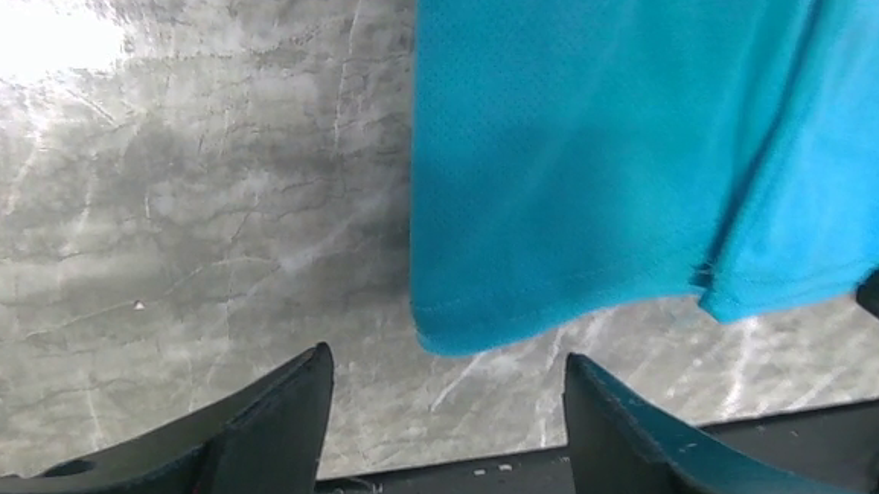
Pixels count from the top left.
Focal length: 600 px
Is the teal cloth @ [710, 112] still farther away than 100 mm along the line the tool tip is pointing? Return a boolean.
false

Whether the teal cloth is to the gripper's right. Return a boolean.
true

